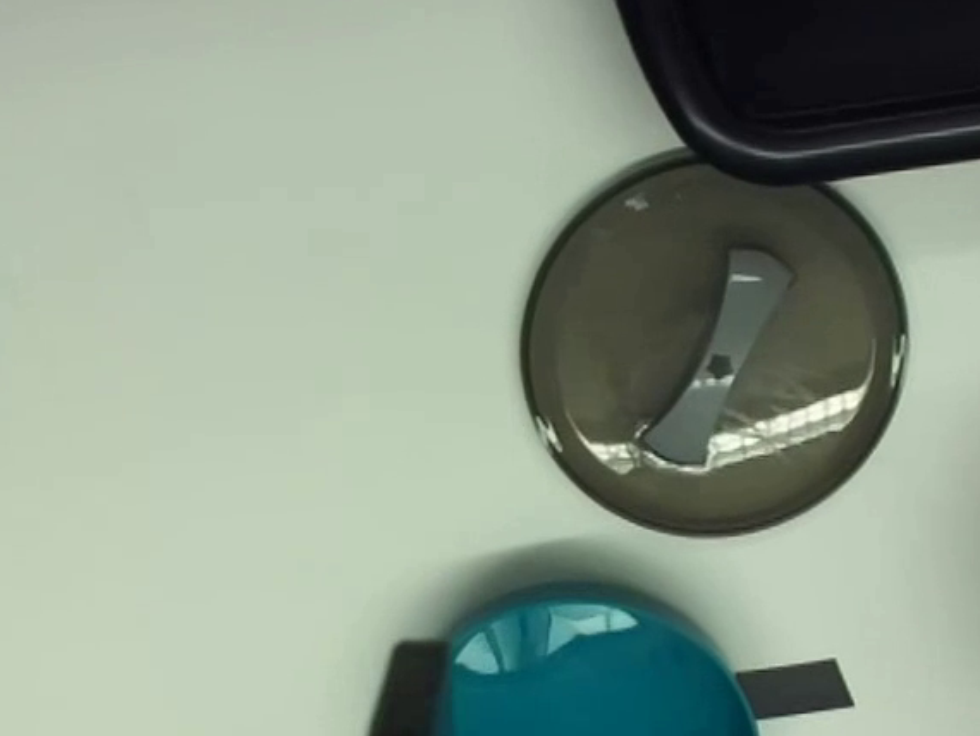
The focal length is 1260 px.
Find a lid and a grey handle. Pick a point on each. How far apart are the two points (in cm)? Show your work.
Lid: at (714, 343), depth ≈ 36.4 cm
Grey handle: at (760, 279), depth ≈ 35.8 cm
Difference across the image ≈ 2.1 cm
Depth difference = 36.4 − 35.8 = 0.6 cm
Total distance = √(difference across the image² + depth difference²) = √(2.1² + 0.6²) = 2.2 cm
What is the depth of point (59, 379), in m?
0.380
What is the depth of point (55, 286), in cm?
37.1
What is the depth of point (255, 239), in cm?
36.6
